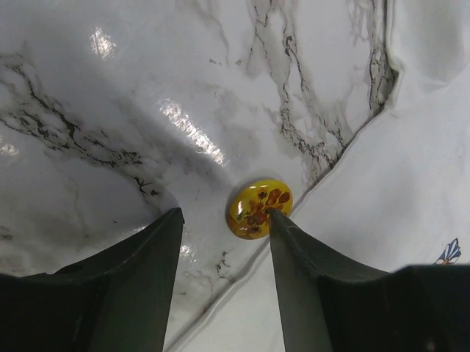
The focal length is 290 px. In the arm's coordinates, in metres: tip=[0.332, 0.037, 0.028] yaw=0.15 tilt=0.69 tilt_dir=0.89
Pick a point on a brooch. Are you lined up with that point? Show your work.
Brooch: at (259, 207)
Going straight down, the gripper lands at: (211, 203)
Offset right in the picture: about 0.028 m
Offset up in the picture: about -0.008 m
Picture right, in the arm's axes = (cos(yaw), sin(yaw)) = (cos(0.15), sin(0.15)) = (0.989, 0.149)
Picture up, in the arm's axes = (-sin(yaw), cos(yaw)) = (-0.149, 0.989)
Move = offset right * picture right + offset up * picture up = 0.028 * (0.989, 0.149) + (-0.008) * (-0.149, 0.989) = (0.029, -0.004) m
New position = tip + move = (0.332, 0.037) + (0.029, -0.004) = (0.361, 0.033) m
Length of the move = sqrt(0.029^2 + (-0.004)^2) = 0.029 m
Lined up (within 0.02 m)? 0.029 >= 0.02, so no
